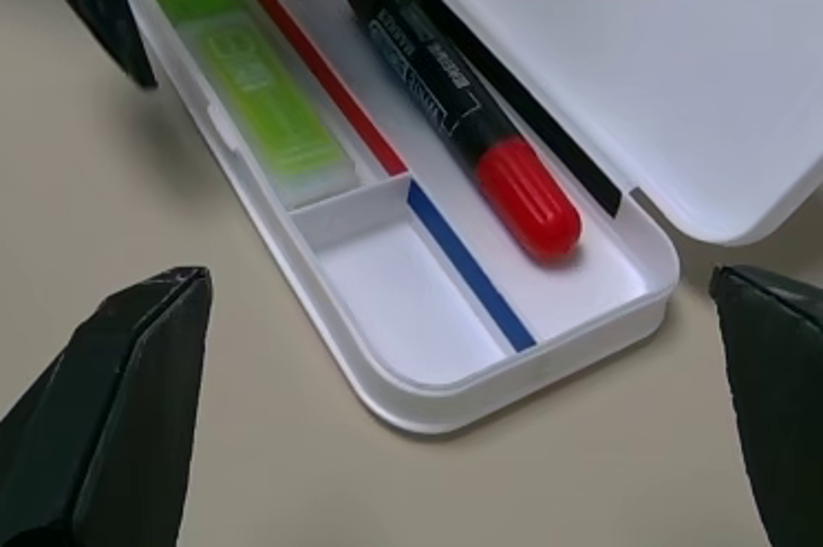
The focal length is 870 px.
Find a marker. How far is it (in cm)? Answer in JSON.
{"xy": [460, 106], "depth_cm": 24.0}
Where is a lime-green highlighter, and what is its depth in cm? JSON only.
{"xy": [307, 166], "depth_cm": 22.7}
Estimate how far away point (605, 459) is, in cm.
18.9
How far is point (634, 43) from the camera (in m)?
0.236
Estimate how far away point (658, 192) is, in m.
0.222
